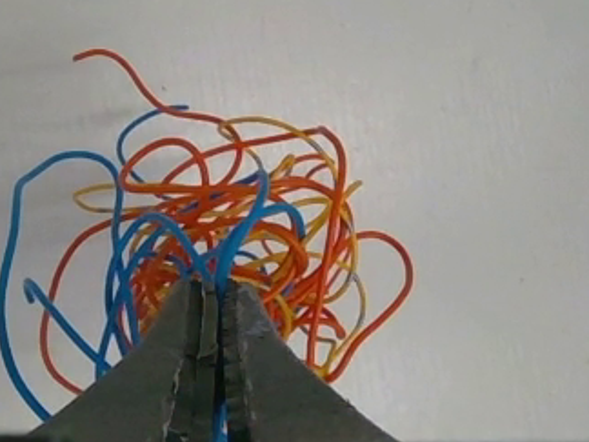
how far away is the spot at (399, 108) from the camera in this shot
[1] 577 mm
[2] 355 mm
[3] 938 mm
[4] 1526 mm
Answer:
[2] 355 mm
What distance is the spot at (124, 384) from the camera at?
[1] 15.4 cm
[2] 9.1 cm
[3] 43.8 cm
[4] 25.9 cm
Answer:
[2] 9.1 cm
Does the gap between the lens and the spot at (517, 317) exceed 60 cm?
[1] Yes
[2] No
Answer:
[2] No
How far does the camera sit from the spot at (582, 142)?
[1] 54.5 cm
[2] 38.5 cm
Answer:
[2] 38.5 cm
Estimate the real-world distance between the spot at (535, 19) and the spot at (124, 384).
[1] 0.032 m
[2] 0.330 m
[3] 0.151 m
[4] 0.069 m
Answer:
[2] 0.330 m
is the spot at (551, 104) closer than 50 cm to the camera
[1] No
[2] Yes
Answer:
[2] Yes
